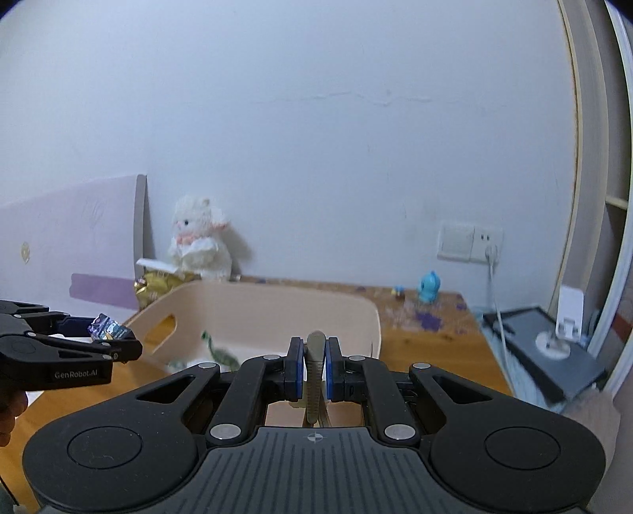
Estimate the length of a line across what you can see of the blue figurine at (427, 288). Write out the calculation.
Real size ≈ 7.4 cm
Edge pixels: (423, 303), (434, 271)
Size in pixels = √((434 − 423)² + (303 − 271)²) = 34 px
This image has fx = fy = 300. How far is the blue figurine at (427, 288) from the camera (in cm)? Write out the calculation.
Distance = focal length × real size ÷ size in pixels = 300 × 7.4 ÷ 34 = 65.3 cm
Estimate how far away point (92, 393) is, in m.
0.325
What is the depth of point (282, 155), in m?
0.631
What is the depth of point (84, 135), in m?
0.663
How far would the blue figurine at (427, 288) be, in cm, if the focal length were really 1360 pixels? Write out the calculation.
Distance = focal length × real size ÷ size in pixels = 1360 × 7.4 ÷ 34 = 296.0 cm
